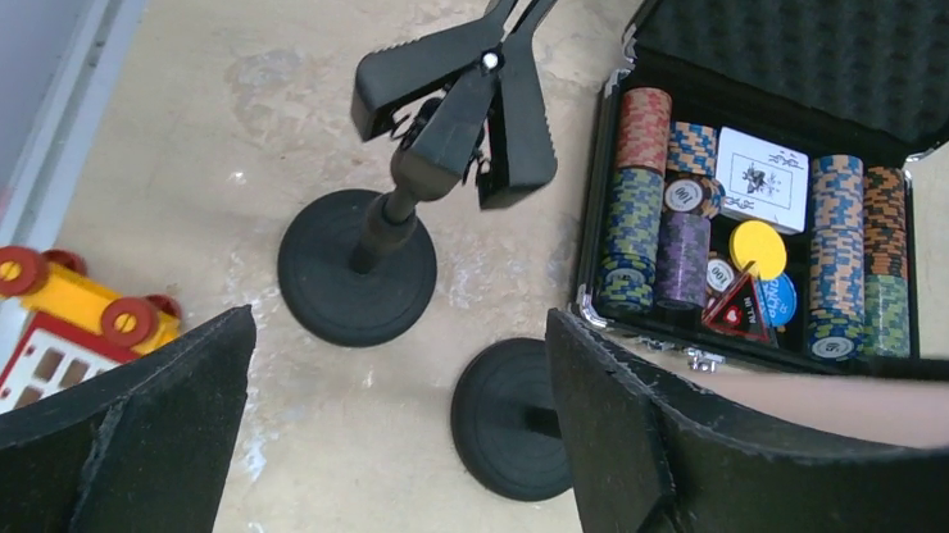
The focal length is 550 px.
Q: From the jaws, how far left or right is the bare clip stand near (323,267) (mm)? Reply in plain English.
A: Just about 61 millimeters to the left.
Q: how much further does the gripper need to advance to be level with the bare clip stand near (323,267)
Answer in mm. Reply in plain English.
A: Approx. 145 millimeters.
